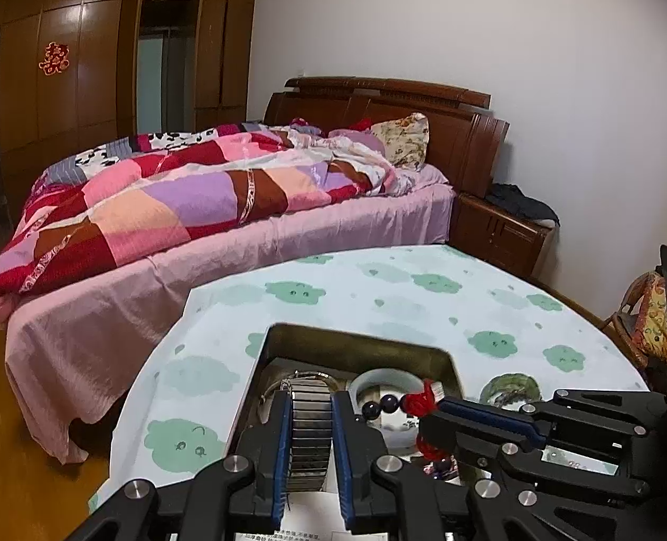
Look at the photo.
In camera coordinates, the spot at pixel (551, 116) has a depth of 1.38 meters.
Along the camera's viewing axis, the spot at pixel (214, 379) is 0.23 meters out.
The spot at pixel (519, 255) appears at a camera distance of 1.42 meters.
The spot at pixel (360, 216) lies at roughly 1.16 meters from the camera.
In this image, the depth of the spot at pixel (203, 106) is roughly 2.78 meters.
